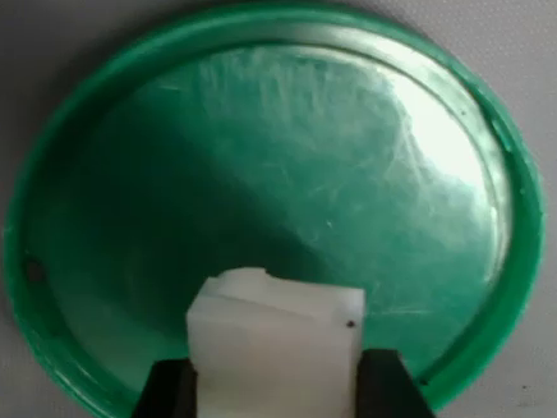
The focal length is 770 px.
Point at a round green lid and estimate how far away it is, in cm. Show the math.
Pixel: (271, 203)
Edge pixels: (5, 224), (540, 194)
Apparent size = sqrt((540 - 5)**2 + (224 - 194)**2) = 536 px
Real size ~ 8.6 cm
Depth = focal length * real size / apparent size = 770 * 8.6 / 536 = 12.4 cm
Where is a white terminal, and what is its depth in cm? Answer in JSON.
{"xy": [276, 379], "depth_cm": 11.7}
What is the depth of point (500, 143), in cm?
12.3
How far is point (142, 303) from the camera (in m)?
0.134
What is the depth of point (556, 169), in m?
0.130
